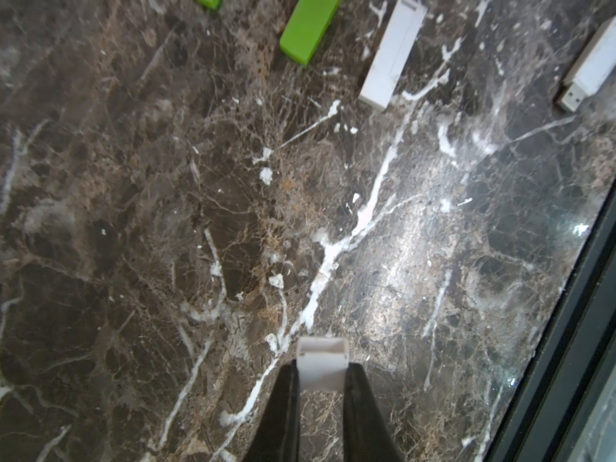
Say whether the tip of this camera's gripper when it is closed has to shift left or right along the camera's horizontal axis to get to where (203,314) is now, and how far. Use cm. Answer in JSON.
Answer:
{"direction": "left", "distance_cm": 7.2}

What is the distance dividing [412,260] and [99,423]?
233 mm

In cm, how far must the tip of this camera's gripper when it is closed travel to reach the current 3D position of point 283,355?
8.8

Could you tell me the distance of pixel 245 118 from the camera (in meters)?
0.16

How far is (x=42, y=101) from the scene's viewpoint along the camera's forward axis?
157 millimetres

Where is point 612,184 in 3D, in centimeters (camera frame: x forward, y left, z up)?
(16.8, -21.1, 3.0)

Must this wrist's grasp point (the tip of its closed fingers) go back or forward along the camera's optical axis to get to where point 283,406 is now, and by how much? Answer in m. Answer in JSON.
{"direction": "back", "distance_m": 0.023}

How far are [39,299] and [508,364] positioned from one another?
0.32m

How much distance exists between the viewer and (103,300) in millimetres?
170

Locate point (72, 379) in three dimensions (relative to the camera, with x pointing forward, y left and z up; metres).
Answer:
(0.176, 0.153, -0.091)

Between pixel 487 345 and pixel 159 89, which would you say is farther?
pixel 487 345

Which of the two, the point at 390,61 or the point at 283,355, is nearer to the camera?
the point at 390,61

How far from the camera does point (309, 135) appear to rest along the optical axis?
160 millimetres

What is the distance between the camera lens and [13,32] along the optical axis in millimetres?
152

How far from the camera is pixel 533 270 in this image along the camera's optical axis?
0.17 meters

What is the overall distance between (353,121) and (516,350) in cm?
19.0

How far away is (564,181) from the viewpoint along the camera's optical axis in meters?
0.17

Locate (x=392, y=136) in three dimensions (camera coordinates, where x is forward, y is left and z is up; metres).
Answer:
(0.161, -0.054, 0.056)

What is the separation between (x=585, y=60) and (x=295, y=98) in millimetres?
179

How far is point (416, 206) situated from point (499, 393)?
0.15 metres

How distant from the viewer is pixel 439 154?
162mm

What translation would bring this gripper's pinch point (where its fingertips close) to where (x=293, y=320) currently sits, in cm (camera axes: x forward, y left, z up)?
(7.8, 1.4, -0.5)

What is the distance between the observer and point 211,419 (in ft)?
0.59

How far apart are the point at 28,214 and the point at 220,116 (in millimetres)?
128
